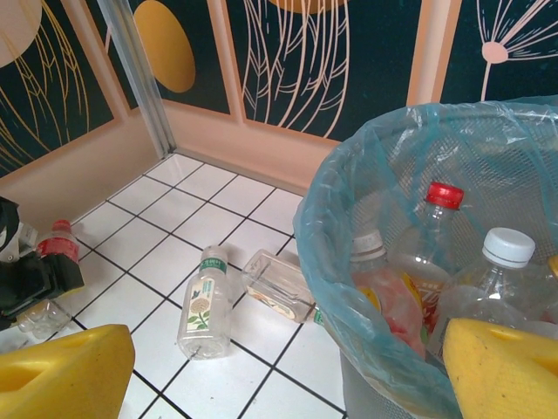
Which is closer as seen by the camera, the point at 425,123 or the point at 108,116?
the point at 425,123

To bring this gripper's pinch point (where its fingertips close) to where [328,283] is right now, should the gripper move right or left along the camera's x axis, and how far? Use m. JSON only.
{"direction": "right", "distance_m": 0.023}

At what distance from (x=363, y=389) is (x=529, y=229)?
20.9 cm

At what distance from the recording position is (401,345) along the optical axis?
0.474 feet

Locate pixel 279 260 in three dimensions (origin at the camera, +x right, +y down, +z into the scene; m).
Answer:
(0.001, 0.070, 0.509)

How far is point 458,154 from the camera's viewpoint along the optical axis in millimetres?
305

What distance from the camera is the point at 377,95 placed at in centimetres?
49.9

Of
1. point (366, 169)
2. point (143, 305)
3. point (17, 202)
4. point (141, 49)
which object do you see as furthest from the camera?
point (141, 49)

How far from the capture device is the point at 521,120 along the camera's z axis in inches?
10.94

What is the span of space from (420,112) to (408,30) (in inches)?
8.13

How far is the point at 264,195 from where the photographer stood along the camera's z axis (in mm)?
680

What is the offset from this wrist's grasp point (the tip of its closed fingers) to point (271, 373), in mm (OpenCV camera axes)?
(-11, 163, 331)

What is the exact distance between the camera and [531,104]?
276 mm

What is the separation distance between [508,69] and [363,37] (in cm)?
18.0

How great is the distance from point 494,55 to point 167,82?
62.2 centimetres

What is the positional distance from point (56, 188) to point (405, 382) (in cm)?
77.2

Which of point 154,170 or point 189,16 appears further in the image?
point 154,170

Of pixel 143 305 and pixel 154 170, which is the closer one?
pixel 143 305

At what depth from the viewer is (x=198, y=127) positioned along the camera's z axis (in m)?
0.793

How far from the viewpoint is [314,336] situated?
453 millimetres

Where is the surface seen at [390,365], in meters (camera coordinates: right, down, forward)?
(0.046, 0.063, 0.142)

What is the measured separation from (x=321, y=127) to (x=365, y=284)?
37.8cm

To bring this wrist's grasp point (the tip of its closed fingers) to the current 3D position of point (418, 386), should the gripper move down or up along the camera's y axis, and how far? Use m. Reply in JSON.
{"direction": "down", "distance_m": 0.034}

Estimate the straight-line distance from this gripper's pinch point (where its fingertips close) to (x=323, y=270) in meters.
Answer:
0.089

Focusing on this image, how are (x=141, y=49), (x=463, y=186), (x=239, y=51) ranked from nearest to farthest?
1. (x=463, y=186)
2. (x=239, y=51)
3. (x=141, y=49)

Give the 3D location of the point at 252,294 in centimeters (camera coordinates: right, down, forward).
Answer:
(-3.7, 11.4, 48.3)

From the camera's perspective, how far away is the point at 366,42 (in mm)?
462
